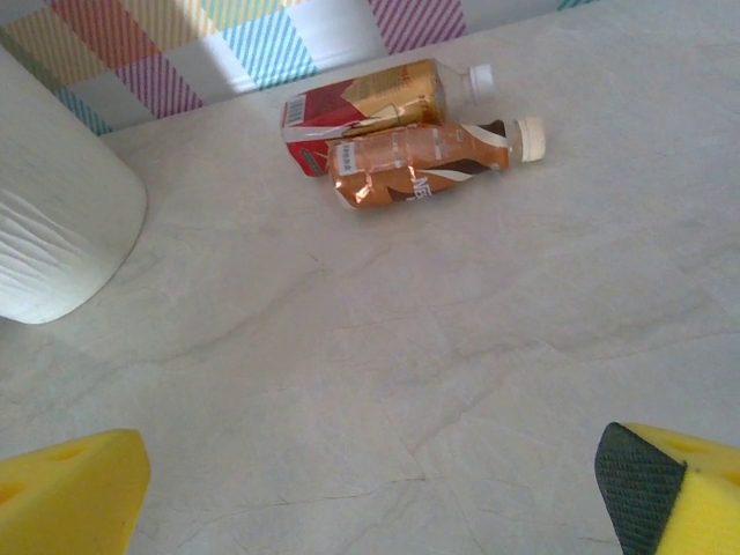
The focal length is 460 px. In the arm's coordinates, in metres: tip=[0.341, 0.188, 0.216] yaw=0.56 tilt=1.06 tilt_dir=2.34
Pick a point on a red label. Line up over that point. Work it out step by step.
Red label: pixel (370, 106)
Where the gripper would land: (501, 521)
Error right in the image ~ -0.047 m
Error up in the image ~ 0.299 m
Image right, in the arm's axes = (cos(yaw), sin(yaw)) = (cos(0.56), sin(0.56)) = (0.847, 0.531)
Image up, in the arm's axes = (-sin(yaw), cos(yaw)) = (-0.531, 0.847)
Move = error right * image right + error up * image up = -0.047 * (0.847, 0.531) + 0.299 * (-0.531, 0.847) = (-0.199, 0.228) m
Target = tip + move = (0.341, 0.188) + (-0.199, 0.228) = (0.142, 0.416) m
Distance to move = sqrt((-0.199)**2 + 0.228**2) = 0.303 m
Lined up to begin with (within 0.02 m)? 0.303 >= 0.02, so no
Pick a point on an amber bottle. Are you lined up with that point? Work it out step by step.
Amber bottle: pixel (422, 162)
Where the gripper would land: (501, 521)
Error right in the image ~ -0.012 m
Error up in the image ~ 0.234 m
Image right, in the arm's axes = (cos(yaw), sin(yaw)) = (cos(0.56), sin(0.56)) = (0.847, 0.531)
Image up, in the arm's axes = (-sin(yaw), cos(yaw)) = (-0.531, 0.847)
Move = error right * image right + error up * image up = -0.012 * (0.847, 0.531) + 0.234 * (-0.531, 0.847) = (-0.134, 0.192) m
Target = tip + move = (0.341, 0.188) + (-0.134, 0.192) = (0.207, 0.380) m
Distance to move = sqrt((-0.134)**2 + 0.192**2) = 0.234 m
Lined up (within 0.02 m)? 0.234 >= 0.02, so no
